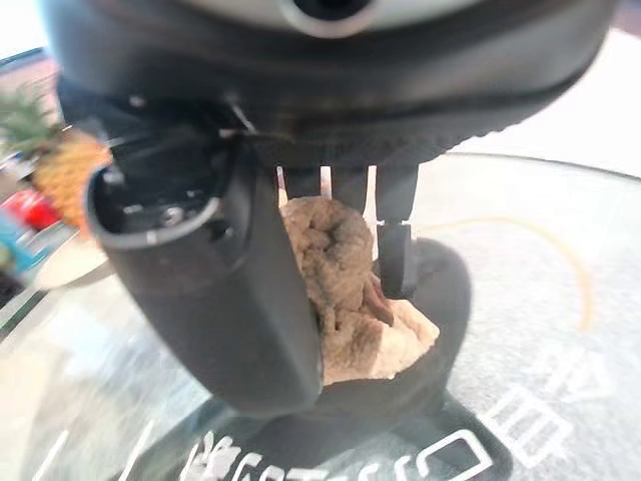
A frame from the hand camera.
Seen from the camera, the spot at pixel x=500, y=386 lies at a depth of 5 in.
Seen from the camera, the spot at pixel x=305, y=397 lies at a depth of 3 in.
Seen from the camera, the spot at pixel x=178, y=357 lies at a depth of 3 in.
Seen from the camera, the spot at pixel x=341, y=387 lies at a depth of 6 in.
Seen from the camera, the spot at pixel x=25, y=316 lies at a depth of 17 in.
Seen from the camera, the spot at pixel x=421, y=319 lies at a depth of 6 in.
